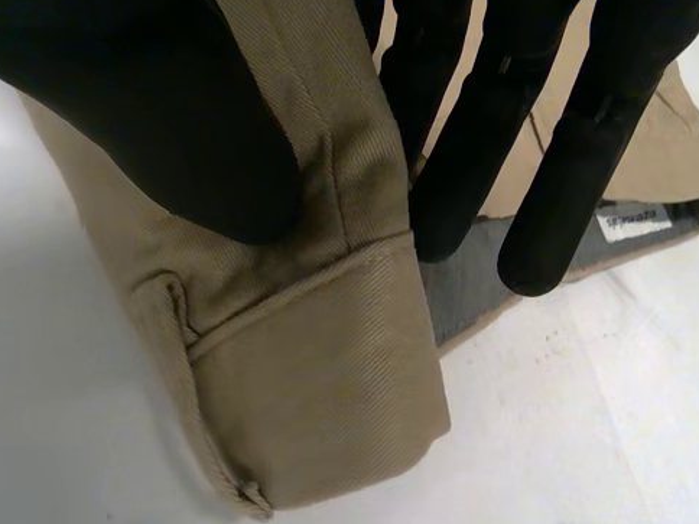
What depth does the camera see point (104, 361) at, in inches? Close to 5.4 inches.
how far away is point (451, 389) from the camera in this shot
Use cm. I'd say 18.8 centimeters.
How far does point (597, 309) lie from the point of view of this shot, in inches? That's 9.7 inches.
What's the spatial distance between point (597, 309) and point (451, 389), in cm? Around 9.6 centimeters, point to point.
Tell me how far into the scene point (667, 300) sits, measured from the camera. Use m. 0.279 meters or so.
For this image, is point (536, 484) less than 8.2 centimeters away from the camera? Nope
